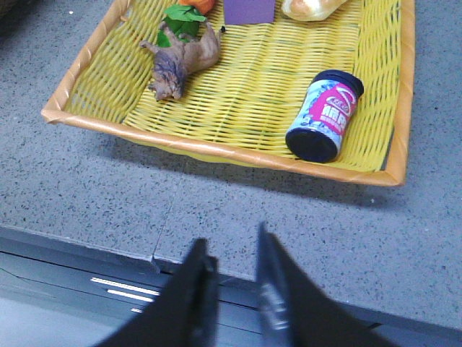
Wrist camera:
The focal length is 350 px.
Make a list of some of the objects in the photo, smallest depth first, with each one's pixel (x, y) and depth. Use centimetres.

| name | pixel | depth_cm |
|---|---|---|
| blue and pink can | [317, 134] | 29.6 |
| brown animal figurine | [173, 63] | 35.6 |
| yellow basket | [240, 110] | 36.8 |

